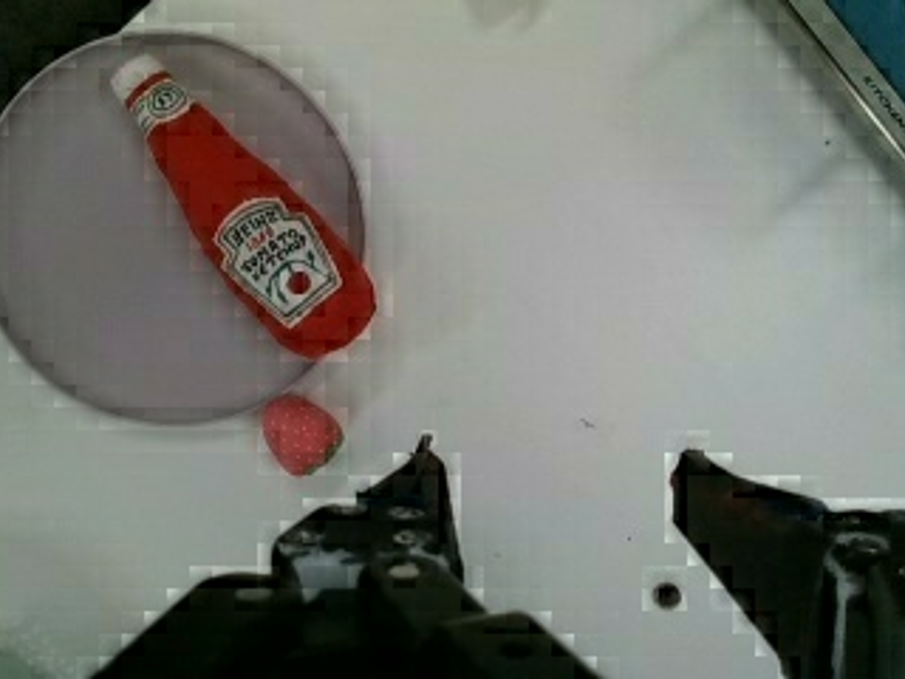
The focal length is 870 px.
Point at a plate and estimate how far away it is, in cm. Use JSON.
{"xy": [66, 298], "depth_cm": 54.4}
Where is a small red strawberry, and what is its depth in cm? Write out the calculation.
Position in the image: (301, 434)
Edge pixels: (270, 403), (326, 459)
Span in pixels = sqrt((326 - 270)**2 + (459 - 403)**2) = 79 px
True span ~ 4.8 cm
Distance = focal length * true span / span in pixels = 870 * 4.8 / 79 = 52.9 cm
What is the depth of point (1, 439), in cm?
54.9
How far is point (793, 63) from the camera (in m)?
0.57
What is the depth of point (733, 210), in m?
0.57
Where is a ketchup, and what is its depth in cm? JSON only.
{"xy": [250, 236], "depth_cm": 48.8}
